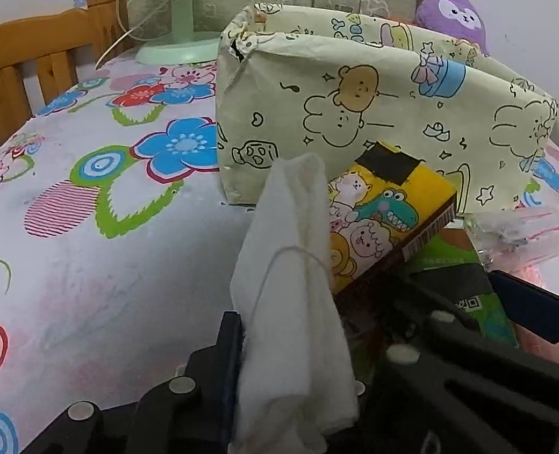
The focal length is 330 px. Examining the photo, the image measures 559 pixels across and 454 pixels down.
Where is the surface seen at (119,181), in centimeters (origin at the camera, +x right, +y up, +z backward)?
(-10.8, 3.1, -20.4)

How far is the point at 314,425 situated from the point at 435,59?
148 millimetres

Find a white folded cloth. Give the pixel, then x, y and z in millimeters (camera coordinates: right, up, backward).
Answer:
(292,303), at (3, -16, -70)

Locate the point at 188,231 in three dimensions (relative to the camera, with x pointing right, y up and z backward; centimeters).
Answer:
(-4.9, -0.2, -17.4)

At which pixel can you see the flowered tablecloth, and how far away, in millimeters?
(55, 250), 156 millimeters

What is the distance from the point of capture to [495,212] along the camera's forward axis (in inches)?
7.36

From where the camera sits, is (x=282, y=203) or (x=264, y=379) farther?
(x=282, y=203)

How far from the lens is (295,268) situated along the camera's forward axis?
0.248ft

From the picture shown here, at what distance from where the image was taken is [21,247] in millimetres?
154

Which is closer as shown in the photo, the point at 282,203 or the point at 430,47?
the point at 282,203

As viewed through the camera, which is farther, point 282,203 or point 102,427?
point 282,203

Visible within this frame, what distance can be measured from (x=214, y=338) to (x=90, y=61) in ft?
2.231

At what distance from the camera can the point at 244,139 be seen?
15.3 centimetres

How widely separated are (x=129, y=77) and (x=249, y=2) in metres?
0.290

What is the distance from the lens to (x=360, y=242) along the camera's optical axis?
12.3cm

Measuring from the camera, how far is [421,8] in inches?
17.89

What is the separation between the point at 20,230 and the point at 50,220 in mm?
23

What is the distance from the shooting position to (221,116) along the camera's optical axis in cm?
14.8

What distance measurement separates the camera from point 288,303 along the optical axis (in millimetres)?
70
